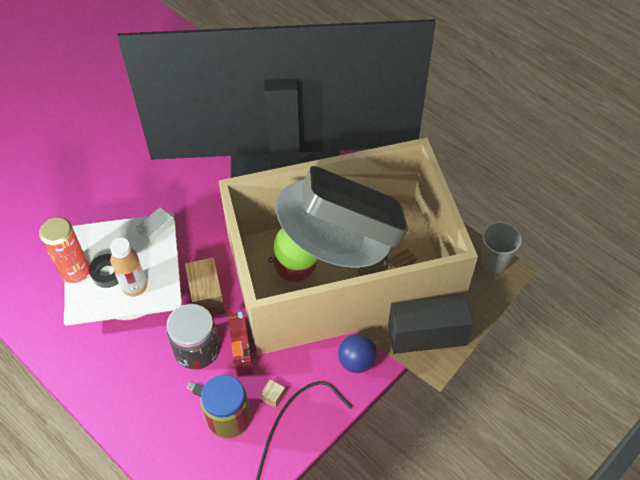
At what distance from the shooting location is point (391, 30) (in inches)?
54.50

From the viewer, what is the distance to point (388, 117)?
1.563m

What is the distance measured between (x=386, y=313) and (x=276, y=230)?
11.21 inches

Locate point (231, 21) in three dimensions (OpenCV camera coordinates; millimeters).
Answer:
(-291, -718, 2807)

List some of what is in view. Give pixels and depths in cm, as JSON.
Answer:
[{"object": "cube", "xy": [273, 393], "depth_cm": 141.7}]

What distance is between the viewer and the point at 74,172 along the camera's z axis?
1.707 meters

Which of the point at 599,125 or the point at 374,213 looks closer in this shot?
the point at 374,213

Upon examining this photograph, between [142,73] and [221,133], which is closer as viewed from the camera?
[142,73]

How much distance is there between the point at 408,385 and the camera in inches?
82.87

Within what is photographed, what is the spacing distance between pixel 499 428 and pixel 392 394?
267 mm

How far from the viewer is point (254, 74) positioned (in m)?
1.449

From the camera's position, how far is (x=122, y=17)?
194.9 cm

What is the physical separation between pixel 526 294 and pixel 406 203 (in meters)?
0.727

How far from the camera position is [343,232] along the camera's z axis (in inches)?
57.53

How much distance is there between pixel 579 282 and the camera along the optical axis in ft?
7.423

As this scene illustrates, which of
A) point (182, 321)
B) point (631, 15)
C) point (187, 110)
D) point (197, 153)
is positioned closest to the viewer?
point (182, 321)

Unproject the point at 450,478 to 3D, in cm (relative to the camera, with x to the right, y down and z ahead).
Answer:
(30.2, 55.2, 197.8)

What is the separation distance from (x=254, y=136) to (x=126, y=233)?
29.3cm
